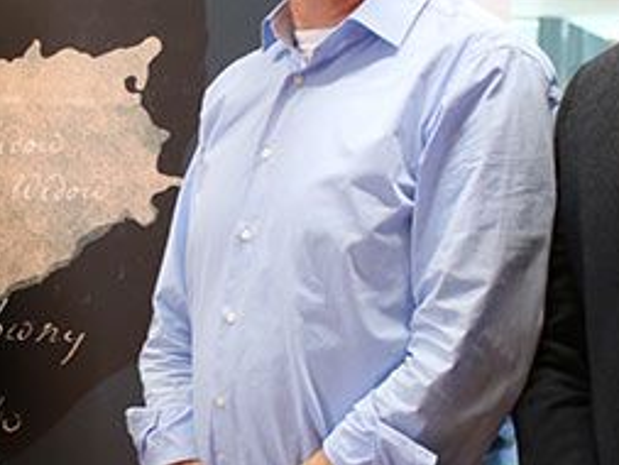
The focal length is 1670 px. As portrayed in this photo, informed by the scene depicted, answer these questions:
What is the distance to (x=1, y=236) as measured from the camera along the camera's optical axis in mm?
2942

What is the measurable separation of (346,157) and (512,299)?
0.94ft

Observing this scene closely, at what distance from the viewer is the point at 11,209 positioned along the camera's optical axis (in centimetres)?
293

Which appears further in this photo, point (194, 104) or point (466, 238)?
point (194, 104)

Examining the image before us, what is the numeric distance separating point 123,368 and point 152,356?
0.44m

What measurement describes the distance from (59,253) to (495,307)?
1.08 meters

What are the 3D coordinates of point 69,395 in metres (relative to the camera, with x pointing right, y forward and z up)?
(-0.42, 2.91, -0.29)

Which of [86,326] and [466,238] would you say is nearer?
[466,238]

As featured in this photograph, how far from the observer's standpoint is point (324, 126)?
2235mm

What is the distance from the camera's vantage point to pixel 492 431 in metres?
2.14

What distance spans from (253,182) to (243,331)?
209 millimetres

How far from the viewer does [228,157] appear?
93.1 inches

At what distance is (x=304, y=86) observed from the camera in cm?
230

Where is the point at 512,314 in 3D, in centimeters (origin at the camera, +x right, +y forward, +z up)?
(24, 208, -10)

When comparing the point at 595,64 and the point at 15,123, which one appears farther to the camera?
the point at 15,123

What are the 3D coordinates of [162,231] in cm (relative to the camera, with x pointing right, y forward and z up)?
(-25, 287, 0)

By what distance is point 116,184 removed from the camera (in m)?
2.88

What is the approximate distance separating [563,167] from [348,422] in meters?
0.41

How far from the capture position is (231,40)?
2.83 m

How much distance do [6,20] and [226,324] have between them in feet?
3.15

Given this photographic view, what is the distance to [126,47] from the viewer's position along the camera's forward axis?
287 centimetres
